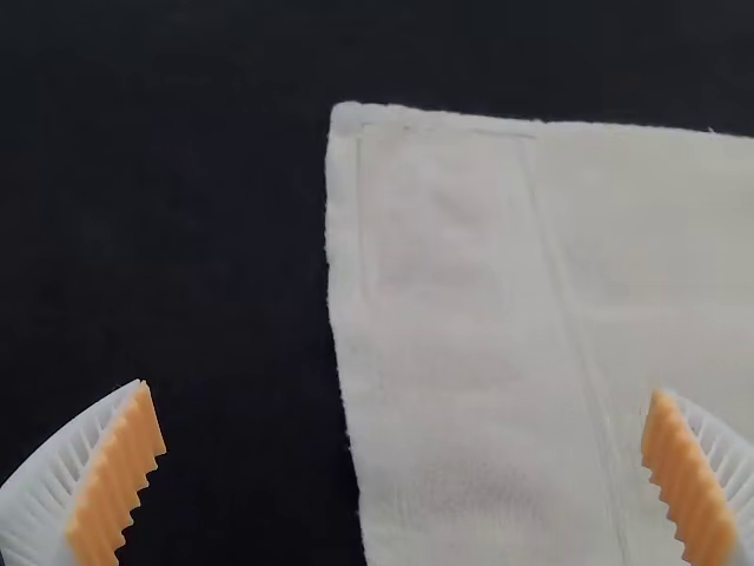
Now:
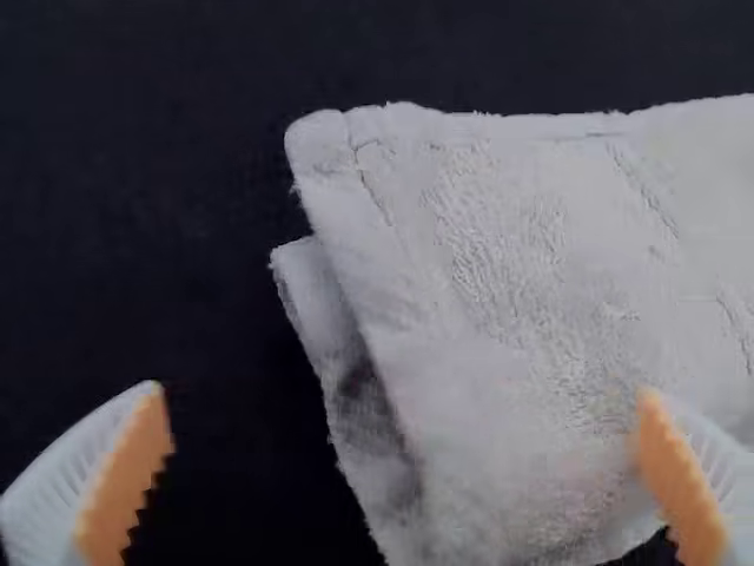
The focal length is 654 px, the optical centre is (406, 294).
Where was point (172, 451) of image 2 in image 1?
out of view
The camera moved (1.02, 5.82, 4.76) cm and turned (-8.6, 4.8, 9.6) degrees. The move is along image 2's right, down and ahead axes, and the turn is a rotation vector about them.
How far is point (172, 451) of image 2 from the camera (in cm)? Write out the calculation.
Match in image 1: out of view, so can't triangulate
Estimated depth ≈ 12.8 cm
